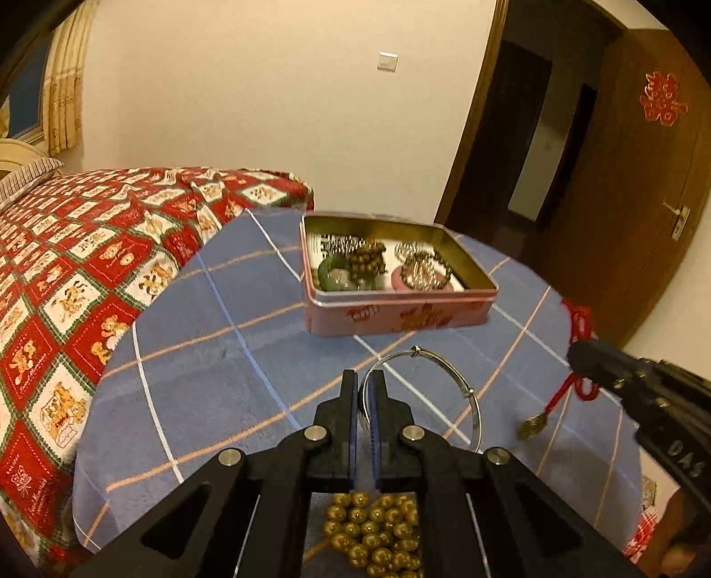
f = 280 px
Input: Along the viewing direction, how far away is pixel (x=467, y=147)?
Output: 118.7 cm.
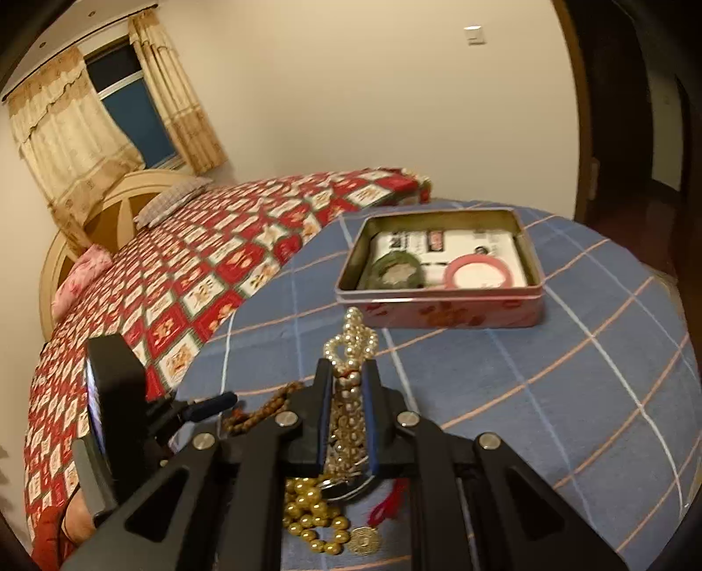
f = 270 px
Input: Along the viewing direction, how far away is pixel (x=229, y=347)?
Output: 30.3 cm.
